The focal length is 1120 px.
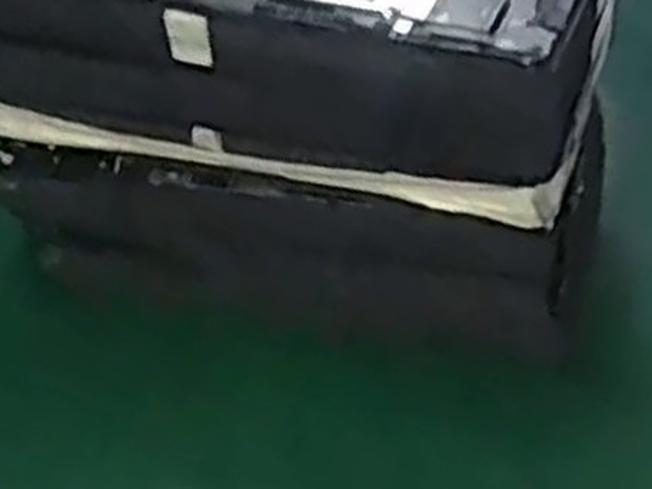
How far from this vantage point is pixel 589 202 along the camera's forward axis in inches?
19.74

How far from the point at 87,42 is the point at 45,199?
0.277 ft

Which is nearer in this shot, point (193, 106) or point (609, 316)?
point (193, 106)

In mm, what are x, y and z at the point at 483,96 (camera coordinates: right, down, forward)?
(52, -49, 370)

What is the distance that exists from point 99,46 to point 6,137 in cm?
7.6

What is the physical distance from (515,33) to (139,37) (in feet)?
0.463

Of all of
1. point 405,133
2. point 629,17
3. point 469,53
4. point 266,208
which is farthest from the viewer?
point 629,17

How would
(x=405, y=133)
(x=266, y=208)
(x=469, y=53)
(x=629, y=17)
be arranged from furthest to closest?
1. (x=629, y=17)
2. (x=266, y=208)
3. (x=405, y=133)
4. (x=469, y=53)

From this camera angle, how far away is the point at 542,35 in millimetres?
356

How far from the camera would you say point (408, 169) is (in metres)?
0.413

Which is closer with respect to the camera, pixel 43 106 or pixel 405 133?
pixel 405 133

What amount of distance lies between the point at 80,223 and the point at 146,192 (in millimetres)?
43

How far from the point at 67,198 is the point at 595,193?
23.3 centimetres

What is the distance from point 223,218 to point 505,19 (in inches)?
6.06

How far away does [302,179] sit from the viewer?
0.435 metres

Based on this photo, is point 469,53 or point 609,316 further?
point 609,316

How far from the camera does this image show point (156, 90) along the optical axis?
0.429 meters

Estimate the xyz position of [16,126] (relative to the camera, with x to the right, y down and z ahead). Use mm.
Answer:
(-131, -50, 470)

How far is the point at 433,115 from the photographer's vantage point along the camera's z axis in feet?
1.269

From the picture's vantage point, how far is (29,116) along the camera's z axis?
1.524 ft

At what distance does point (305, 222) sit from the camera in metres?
0.453

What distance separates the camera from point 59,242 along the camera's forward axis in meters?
0.500

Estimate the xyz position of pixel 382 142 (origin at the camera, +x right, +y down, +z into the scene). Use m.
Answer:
(0.020, -0.037, 0.407)
